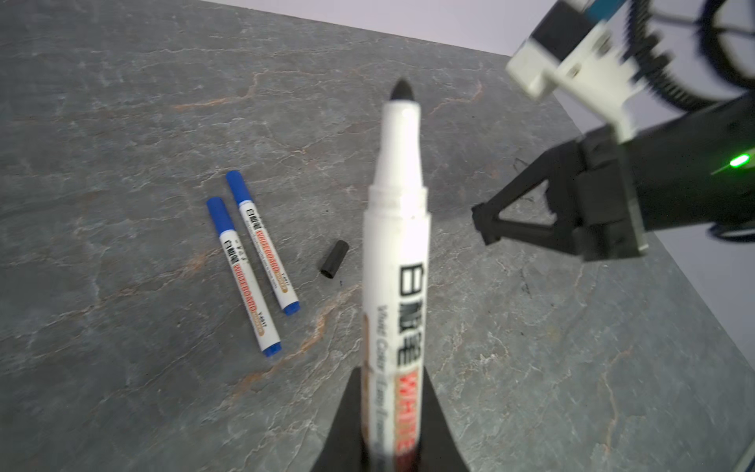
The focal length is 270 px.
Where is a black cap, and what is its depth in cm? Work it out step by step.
Location: (331, 264)
Edge pixels: (325, 276), (344, 241)
Size in pixels = sqrt((344 - 325)**2 + (276 - 241)**2) = 40 px
Real size ~ 3.6 cm
Depth = focal length * real size / size in pixels = 270 * 3.6 / 40 = 24.3 cm
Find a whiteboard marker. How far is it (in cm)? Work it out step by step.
Location: (396, 217)
Edge pixels: (363, 275), (427, 276)
Size in pixels = sqrt((427 - 363)**2 + (276 - 275)**2) = 64 px
Real size ~ 1.2 cm
Depth = focal length * real size / size in pixels = 270 * 1.2 / 64 = 5.1 cm
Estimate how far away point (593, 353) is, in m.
0.31
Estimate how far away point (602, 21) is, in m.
0.16
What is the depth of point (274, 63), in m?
0.35
